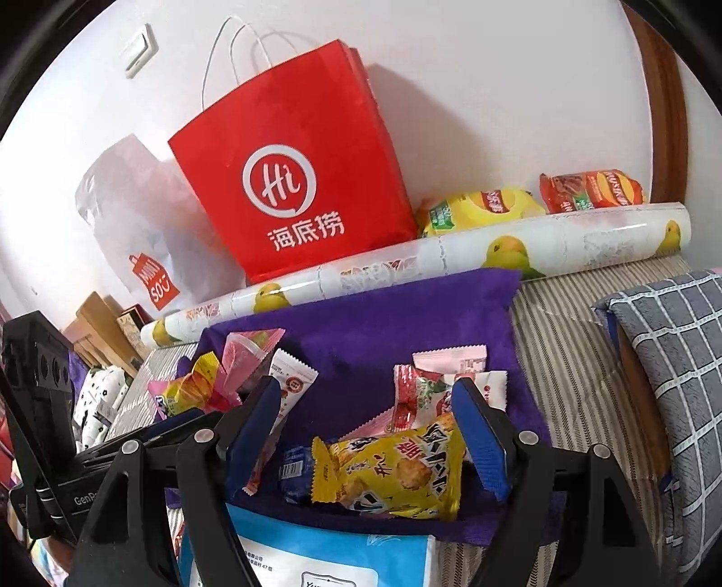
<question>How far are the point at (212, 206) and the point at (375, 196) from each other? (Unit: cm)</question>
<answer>~19.3 cm</answer>
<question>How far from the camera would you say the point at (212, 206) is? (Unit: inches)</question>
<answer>Around 11.0 in.</answer>
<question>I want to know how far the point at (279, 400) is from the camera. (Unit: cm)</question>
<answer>10.8 cm from the camera.</answer>
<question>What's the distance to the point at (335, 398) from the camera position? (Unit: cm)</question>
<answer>The camera is 22.1 cm from the point at (335, 398).</answer>
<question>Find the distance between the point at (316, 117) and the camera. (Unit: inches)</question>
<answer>I'd estimate 8.2 in.</answer>
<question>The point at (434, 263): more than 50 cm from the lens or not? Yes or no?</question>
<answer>No</answer>
